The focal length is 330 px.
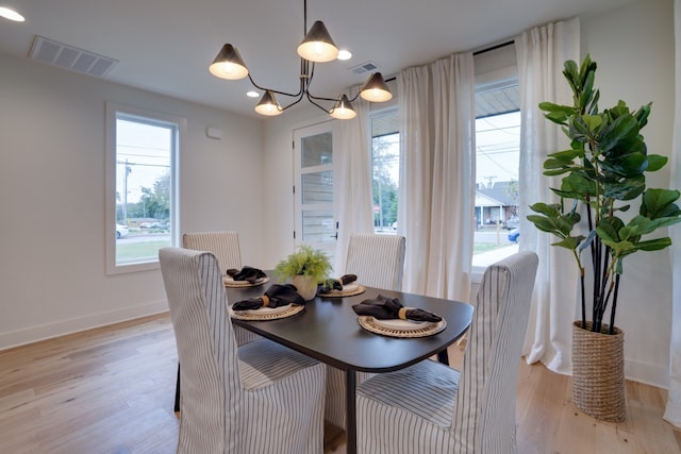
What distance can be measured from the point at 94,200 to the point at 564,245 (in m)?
4.26

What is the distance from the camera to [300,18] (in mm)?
2420

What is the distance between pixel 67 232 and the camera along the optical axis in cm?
328

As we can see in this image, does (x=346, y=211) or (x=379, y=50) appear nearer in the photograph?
(x=379, y=50)

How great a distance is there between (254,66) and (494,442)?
3.40 m

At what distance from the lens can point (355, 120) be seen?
362cm

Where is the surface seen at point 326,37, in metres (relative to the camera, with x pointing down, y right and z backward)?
(-0.87, -0.07, -1.50)

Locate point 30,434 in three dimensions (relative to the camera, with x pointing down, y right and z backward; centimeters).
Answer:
(114, -171, -180)

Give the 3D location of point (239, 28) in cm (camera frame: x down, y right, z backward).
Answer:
(-154, -78, -253)

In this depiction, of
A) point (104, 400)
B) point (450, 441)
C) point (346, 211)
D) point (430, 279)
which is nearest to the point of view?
point (450, 441)

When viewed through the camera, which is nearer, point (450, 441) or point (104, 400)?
point (450, 441)

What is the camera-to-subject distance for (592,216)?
2.38 meters

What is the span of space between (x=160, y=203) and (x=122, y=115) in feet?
3.46

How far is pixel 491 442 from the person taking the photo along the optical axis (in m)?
1.06

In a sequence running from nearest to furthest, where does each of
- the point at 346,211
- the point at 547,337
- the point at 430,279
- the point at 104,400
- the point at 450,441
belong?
1. the point at 450,441
2. the point at 104,400
3. the point at 547,337
4. the point at 430,279
5. the point at 346,211

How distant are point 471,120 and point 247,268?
89.6 inches

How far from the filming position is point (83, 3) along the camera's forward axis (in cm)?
223

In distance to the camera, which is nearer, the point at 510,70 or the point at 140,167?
the point at 510,70

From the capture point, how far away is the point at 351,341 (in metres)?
1.20

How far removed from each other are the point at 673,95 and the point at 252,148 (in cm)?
446

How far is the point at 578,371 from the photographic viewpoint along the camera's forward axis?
2.01 metres

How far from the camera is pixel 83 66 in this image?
3109 mm

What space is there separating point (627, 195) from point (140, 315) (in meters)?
4.56
